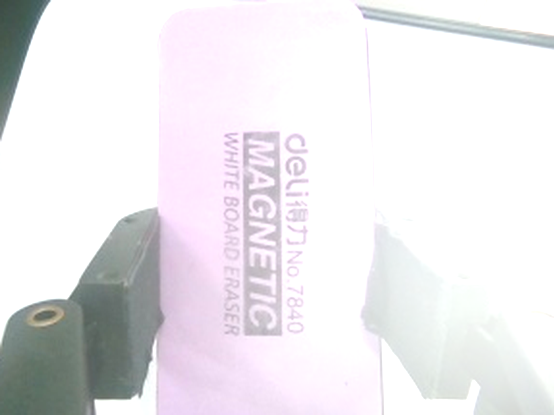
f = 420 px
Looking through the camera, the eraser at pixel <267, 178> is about 4 inches away.
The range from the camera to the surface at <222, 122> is 4 inches.
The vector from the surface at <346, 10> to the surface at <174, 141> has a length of 2 inches.
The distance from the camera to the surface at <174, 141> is 4 inches.
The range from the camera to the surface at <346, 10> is 4 inches.
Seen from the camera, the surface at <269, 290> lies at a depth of 4 inches.
